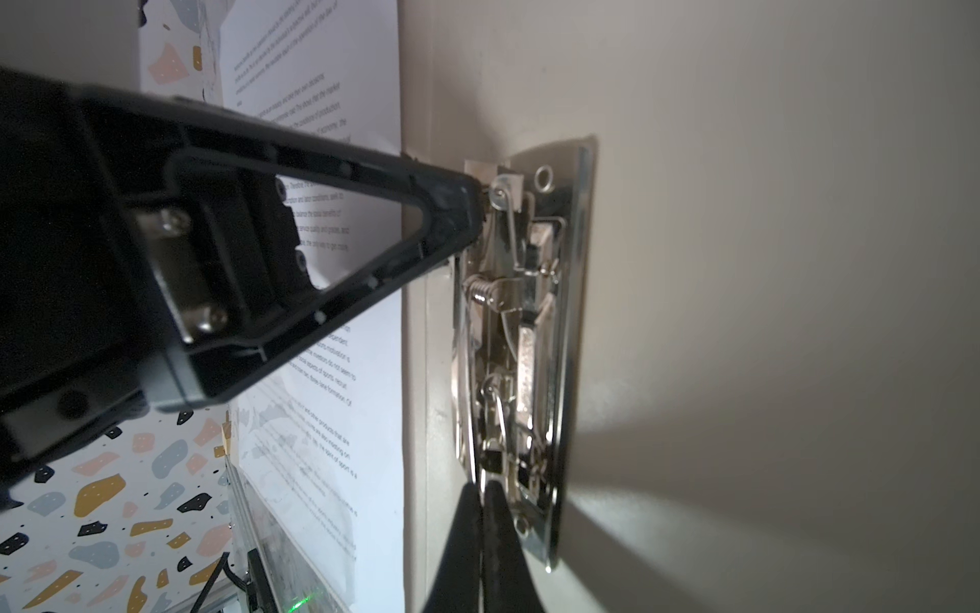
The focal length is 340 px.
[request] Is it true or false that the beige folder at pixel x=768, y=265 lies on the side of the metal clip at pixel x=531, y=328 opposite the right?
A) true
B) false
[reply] B
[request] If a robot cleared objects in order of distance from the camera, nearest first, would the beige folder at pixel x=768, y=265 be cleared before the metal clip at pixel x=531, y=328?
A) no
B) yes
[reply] B
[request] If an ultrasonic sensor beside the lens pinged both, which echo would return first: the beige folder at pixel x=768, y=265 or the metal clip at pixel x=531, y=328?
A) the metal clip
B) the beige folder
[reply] B
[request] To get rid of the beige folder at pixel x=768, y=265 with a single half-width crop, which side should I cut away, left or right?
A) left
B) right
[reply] B
